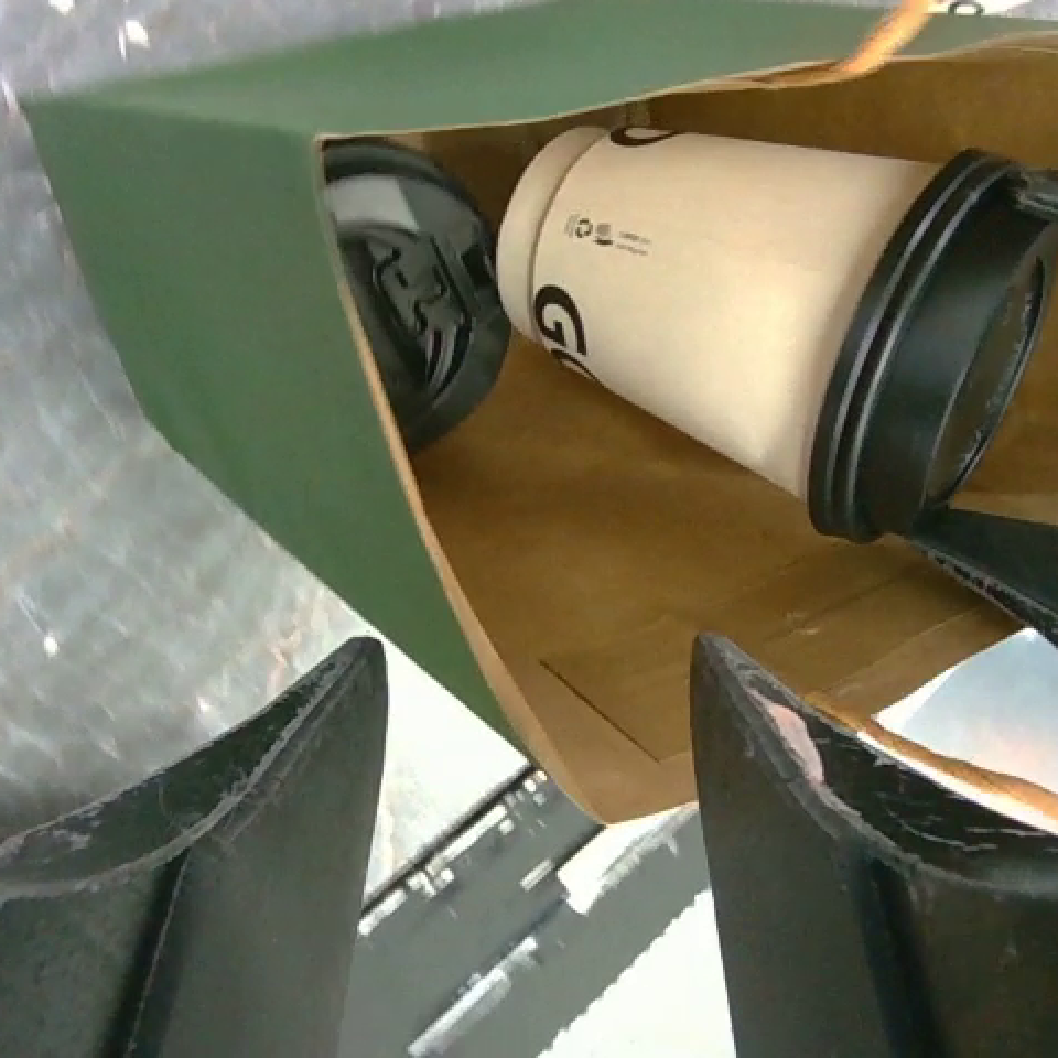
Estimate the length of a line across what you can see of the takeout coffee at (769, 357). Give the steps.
Physical size ≈ 7.3 cm
Opposite edges: (761, 474), (785, 147)
Size in pixels = √((785 - 761)² + (474 - 147)²) = 328 px
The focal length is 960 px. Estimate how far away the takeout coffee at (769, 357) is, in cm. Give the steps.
Distance from the camera = focal length × physical size / size in pixels = 960 × 7.3 / 328 = 21.4 cm
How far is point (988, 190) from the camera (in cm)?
18.5
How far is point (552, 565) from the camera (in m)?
0.264
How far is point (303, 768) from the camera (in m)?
0.092
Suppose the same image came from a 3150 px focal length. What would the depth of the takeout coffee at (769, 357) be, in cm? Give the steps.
Distance from the camera = focal length × physical size / size in pixels = 3150 × 7.3 / 328 = 70.1 cm
